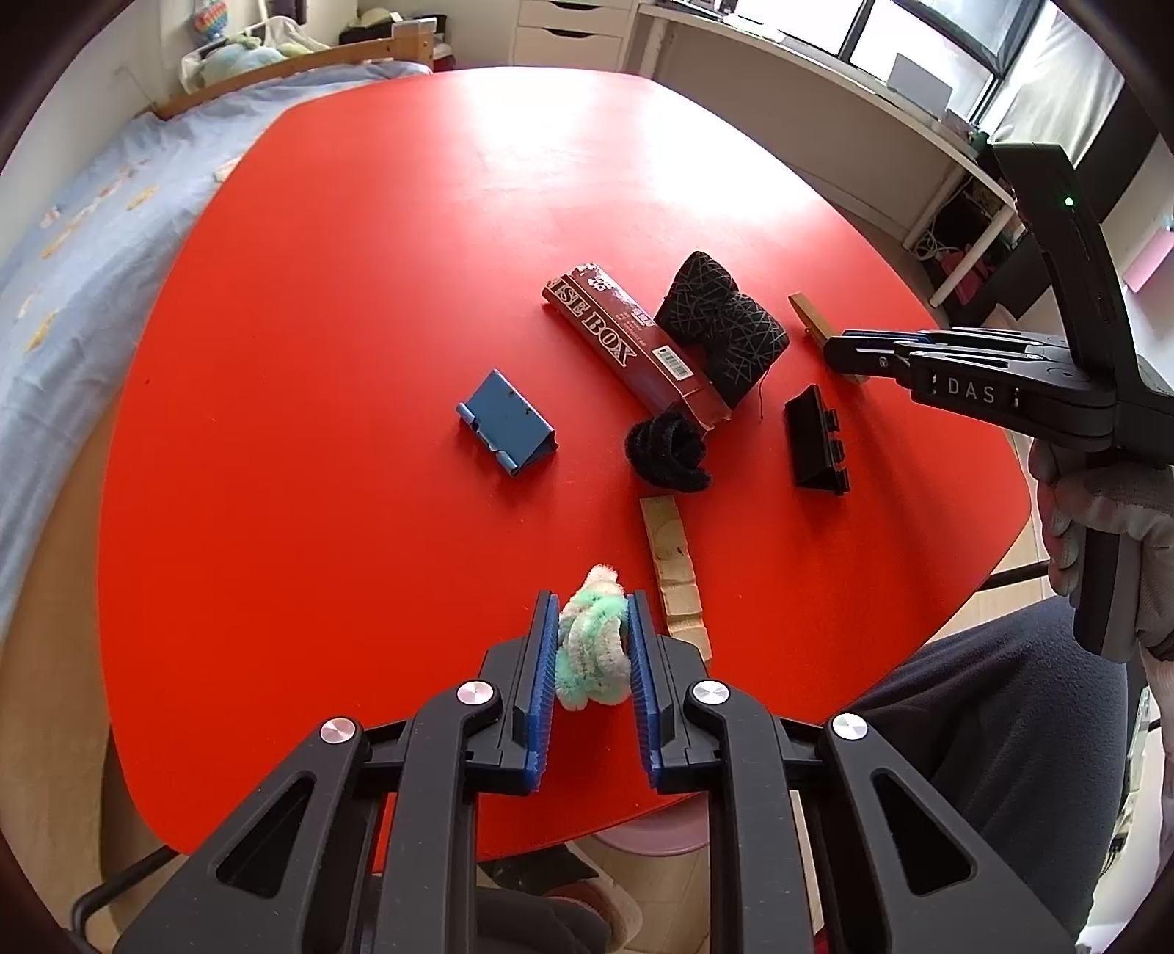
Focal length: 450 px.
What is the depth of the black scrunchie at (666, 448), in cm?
14.4
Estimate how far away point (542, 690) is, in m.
0.08
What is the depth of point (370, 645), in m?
0.12
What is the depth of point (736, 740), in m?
0.07
